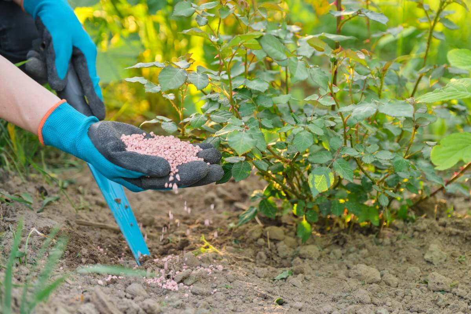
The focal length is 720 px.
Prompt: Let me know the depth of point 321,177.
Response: 870 mm

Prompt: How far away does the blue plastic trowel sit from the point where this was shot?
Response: 998 mm

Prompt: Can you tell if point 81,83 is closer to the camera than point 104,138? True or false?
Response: False

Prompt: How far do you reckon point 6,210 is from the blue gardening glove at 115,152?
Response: 213 mm

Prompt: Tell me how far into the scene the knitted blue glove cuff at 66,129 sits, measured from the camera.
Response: 894 mm

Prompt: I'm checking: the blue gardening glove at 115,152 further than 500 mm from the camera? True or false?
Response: True

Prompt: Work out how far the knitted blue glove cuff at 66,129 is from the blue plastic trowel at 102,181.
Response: 127 mm

